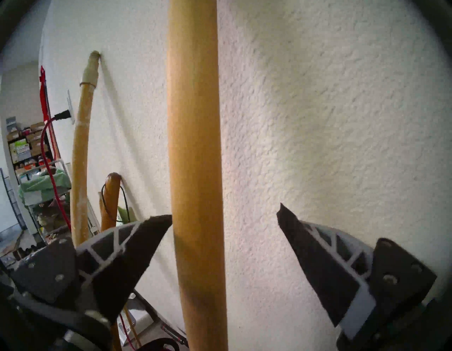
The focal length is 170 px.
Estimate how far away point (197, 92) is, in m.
0.080
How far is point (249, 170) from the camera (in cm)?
15.5
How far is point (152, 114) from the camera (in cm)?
21.7
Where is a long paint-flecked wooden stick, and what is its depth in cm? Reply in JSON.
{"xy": [192, 59], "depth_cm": 7.8}
